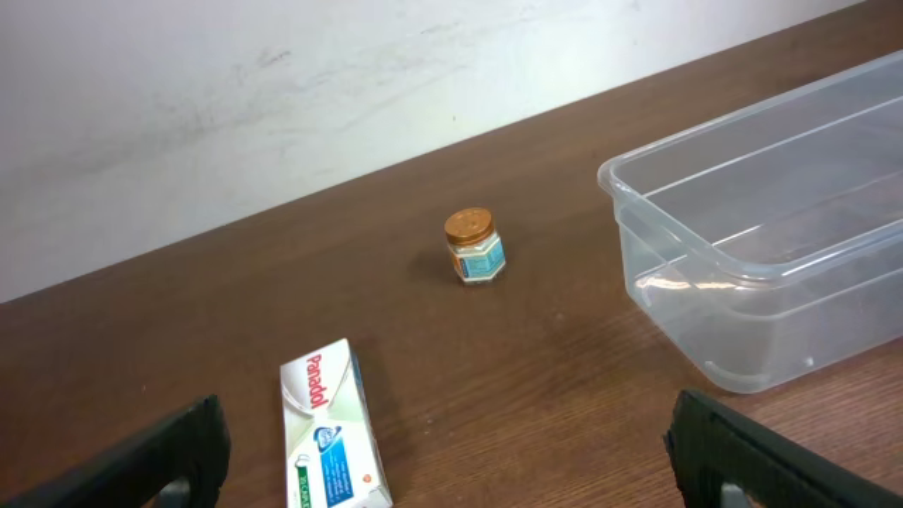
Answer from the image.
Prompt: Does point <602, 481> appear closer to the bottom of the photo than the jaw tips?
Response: yes

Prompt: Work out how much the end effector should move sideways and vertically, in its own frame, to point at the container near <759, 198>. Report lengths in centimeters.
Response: 22.2 to the right; 3.6 down

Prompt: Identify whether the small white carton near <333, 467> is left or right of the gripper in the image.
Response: left

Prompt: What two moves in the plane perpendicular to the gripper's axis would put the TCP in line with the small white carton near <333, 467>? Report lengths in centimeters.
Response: 6.4 to the left; 14.0 down

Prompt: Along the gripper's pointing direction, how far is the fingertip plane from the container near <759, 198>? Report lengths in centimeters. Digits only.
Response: 24.3

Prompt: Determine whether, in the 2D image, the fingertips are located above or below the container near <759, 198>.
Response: below

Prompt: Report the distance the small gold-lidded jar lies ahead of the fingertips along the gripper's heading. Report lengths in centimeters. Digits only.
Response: 25.8

